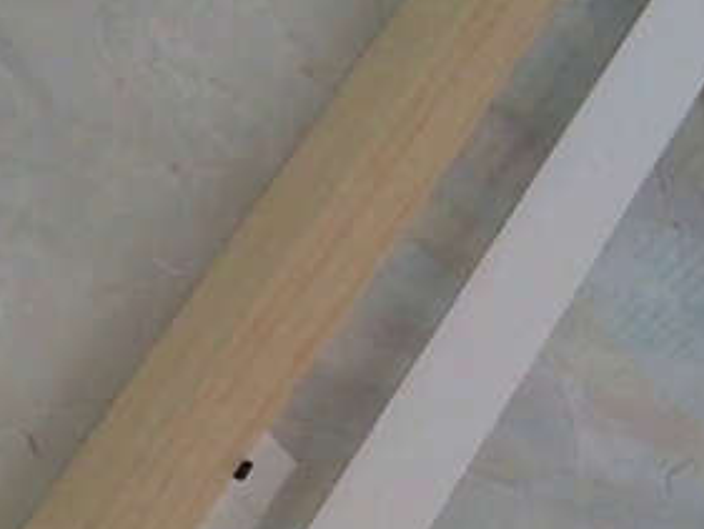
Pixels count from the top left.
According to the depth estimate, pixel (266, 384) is 18.5 cm from the camera.
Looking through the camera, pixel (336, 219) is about 19.5 cm away.
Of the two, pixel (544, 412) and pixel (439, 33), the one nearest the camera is pixel (439, 33).
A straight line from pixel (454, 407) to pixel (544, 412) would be 5.4 cm long.
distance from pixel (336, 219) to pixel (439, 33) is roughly 4.6 cm
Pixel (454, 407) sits 22.3 cm from the camera.
